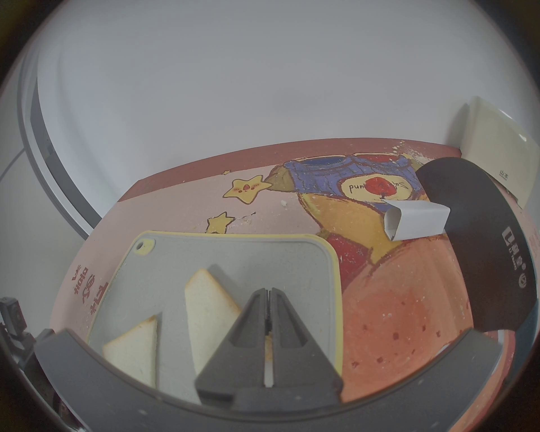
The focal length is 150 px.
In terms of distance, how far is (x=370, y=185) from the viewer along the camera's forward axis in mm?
157

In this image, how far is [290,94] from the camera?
25.9 cm

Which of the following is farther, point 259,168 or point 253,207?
point 259,168

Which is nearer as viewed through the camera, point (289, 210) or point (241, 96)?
point (289, 210)

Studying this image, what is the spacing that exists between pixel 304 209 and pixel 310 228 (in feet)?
0.085

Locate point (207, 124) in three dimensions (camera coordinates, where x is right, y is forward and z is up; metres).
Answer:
(-0.167, 0.343, 0.250)

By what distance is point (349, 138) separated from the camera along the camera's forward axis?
0.263 metres

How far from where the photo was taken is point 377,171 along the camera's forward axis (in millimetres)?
172

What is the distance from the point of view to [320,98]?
25.0 centimetres

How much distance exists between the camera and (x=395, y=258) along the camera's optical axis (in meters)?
0.096

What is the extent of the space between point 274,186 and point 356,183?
0.108 metres

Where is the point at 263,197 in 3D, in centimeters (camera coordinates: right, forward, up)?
(-0.7, 18.6, 2.4)

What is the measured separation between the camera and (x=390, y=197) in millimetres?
138

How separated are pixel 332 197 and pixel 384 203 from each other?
59mm

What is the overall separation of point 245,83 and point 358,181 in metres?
0.317

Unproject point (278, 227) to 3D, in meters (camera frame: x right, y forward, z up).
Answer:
(0.010, 0.148, -0.012)

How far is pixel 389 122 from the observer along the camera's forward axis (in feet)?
0.776

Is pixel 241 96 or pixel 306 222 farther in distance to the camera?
pixel 241 96

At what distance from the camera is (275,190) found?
0.190 meters

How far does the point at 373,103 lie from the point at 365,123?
5.0cm

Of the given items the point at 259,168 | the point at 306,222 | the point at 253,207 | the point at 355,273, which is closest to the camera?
the point at 355,273

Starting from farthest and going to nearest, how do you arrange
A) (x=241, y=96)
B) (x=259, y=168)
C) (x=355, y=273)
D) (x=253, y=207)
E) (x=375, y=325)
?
(x=241, y=96), (x=259, y=168), (x=253, y=207), (x=355, y=273), (x=375, y=325)

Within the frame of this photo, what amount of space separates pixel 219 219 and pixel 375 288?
0.175 meters
